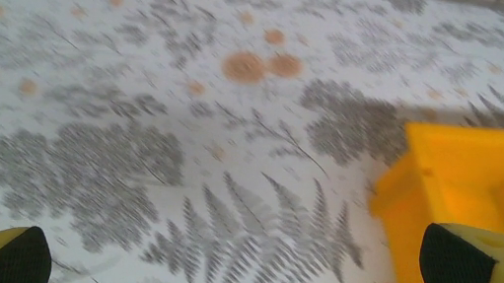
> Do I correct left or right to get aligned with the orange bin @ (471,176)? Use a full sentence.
To reach the orange bin @ (471,176), the hand has to go right.
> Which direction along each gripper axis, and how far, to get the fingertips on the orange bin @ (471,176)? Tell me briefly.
Go 192 mm right, 112 mm down and 177 mm forward.
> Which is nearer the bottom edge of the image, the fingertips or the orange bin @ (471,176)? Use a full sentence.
The fingertips are closer to the bottom edge than the orange bin @ (471,176).
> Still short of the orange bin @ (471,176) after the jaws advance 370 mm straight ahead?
No.
